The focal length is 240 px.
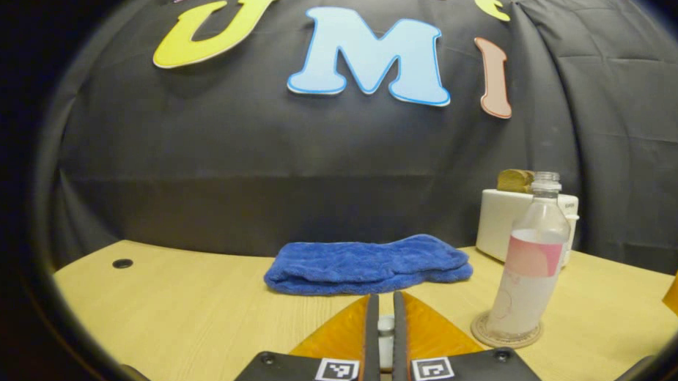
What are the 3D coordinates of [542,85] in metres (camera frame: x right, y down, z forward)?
(0.666, -0.428, 0.492)

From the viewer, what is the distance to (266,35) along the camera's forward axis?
0.452 meters

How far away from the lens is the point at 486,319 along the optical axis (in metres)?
0.207

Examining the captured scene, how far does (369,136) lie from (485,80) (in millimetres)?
424

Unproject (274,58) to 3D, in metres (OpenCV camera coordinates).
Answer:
(-0.168, -0.346, 0.458)

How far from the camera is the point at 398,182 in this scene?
497mm

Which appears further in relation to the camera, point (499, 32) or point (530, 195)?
point (499, 32)

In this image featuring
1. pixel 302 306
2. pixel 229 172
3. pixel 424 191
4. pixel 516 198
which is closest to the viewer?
pixel 302 306

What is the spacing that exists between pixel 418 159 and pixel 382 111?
0.148 meters

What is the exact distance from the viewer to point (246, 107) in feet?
1.502

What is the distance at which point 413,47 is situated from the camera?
48.2cm

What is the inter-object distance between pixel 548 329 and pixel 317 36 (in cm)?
77.0

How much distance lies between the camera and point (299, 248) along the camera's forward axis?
0.470 metres

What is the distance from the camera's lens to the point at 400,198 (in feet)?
1.645

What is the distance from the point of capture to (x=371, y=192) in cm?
49.4

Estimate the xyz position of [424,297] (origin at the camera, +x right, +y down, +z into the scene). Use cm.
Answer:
(12.3, 18.7, 30.5)

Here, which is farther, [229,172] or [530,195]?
[229,172]

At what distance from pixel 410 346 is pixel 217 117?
54.7 cm

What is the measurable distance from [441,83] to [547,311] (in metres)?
0.601

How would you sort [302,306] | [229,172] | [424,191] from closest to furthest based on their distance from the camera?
1. [302,306]
2. [229,172]
3. [424,191]

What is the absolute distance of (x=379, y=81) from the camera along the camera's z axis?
1.571ft

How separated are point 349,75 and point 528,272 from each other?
20.69 inches

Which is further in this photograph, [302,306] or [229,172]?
[229,172]
